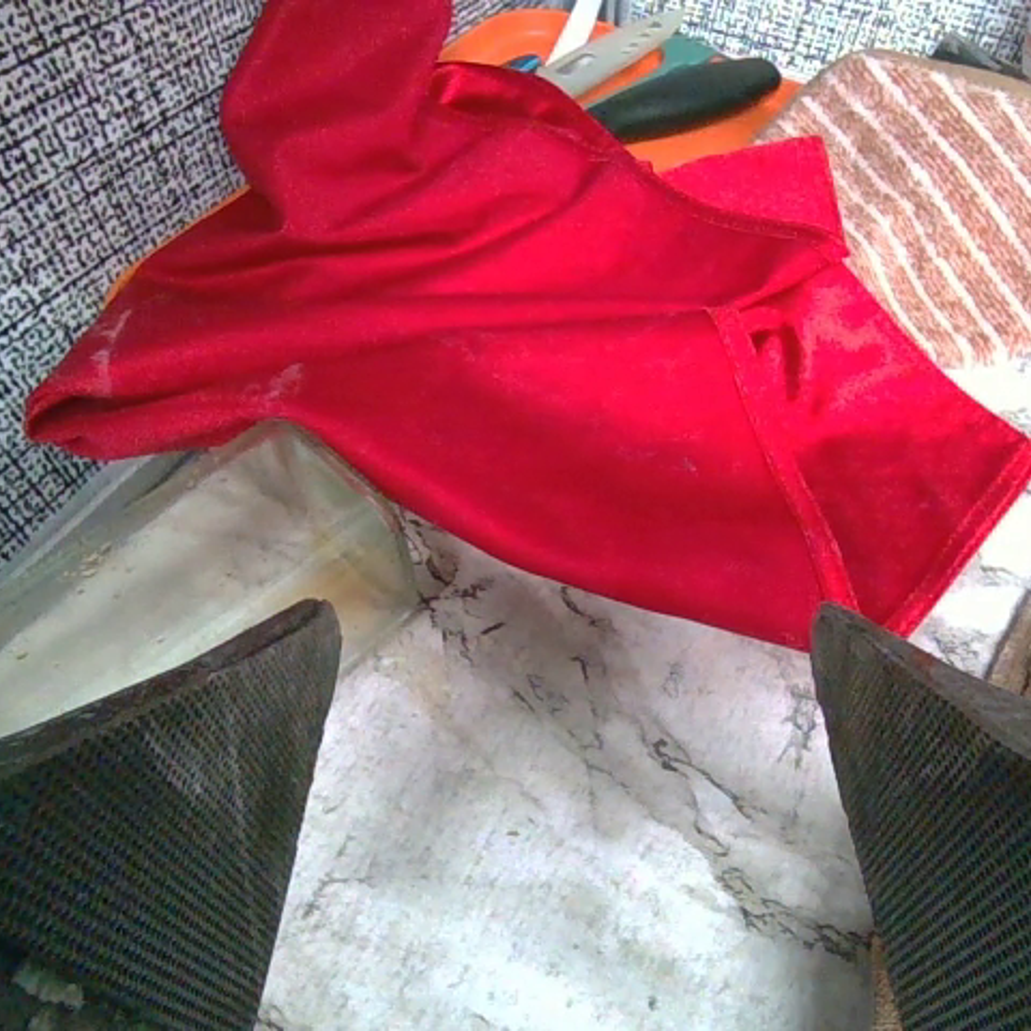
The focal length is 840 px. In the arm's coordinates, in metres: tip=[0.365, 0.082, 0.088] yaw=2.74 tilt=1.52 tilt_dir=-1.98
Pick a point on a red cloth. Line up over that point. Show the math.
Red cloth: pixel (630, 376)
Spot straight below the gripper: (538, 783)
Gap right in the picture: about 0.023 m
Gap up in the picture: about 0.097 m
Picture right, in the arm's axes = (cos(yaw), sin(yaw)) = (cos(2.74), sin(2.74)) = (-0.920, 0.391)
Picture up, in the arm's axes = (-sin(yaw), cos(yaw)) = (-0.391, -0.920)
Move = gap right * picture right + gap up * picture up = 0.023 * (-0.920, 0.391) + 0.097 * (-0.391, -0.920) = (-0.059, -0.080) m
New position = tip + move = (0.365, 0.082) + (-0.059, -0.080) = (0.306, 0.002) m
Distance to move = sqrt((-0.059)^2 + (-0.080)^2) = 0.099 m
Lined up before the move (within 0.02 m)? 0.099 >= 0.02, so no
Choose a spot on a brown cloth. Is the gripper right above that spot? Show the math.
Brown cloth: pixel (1012, 235)
Spot straight below the gripper: (538, 783)
Gap right in the picture: about 0.168 m
Gap up in the picture: about 0.190 m
Picture right, in the arm's axes = (cos(yaw), sin(yaw)) = (cos(2.74), sin(2.74)) = (-0.920, 0.391)
Picture up, in the arm's axes = (-sin(yaw), cos(yaw)) = (-0.391, -0.920)
Move = gap right * picture right + gap up * picture up = 0.168 * (-0.920, 0.391) + 0.190 * (-0.391, -0.920) = (-0.229, -0.109) m
New position = tip + move = (0.365, 0.082) + (-0.229, -0.109) = (0.136, -0.027) m
Distance to move = sqrt((-0.229)^2 + (-0.109)^2) = 0.254 m
Lined up (within 0.02 m)? 0.254 >= 0.02, so no
